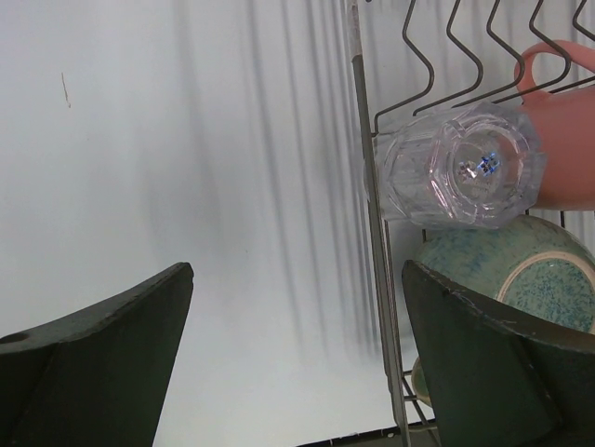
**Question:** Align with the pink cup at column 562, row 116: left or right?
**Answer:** The answer is right.

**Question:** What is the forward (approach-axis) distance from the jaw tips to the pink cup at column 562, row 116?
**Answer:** Around 4.0 in forward.

